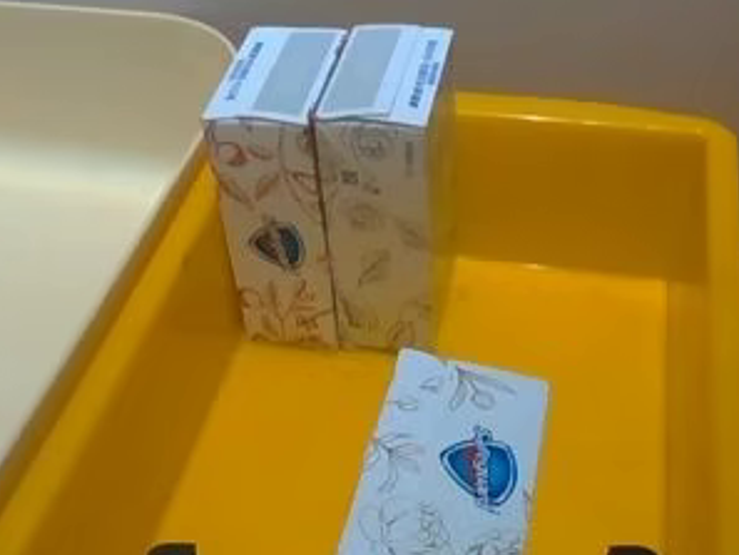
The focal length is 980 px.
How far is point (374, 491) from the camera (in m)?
0.195
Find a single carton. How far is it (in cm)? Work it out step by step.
Location: (444, 503)
Edges: (353, 499), (529, 531)
Size in pixels = sqrt((529 - 353)**2 + (531 - 499)**2) = 179 px
Physical size ~ 3.5 cm
Depth = focal length * physical size / size in pixels = 980 * 3.5 / 179 = 19.2 cm
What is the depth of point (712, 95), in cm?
36.8
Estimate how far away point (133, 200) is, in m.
0.440
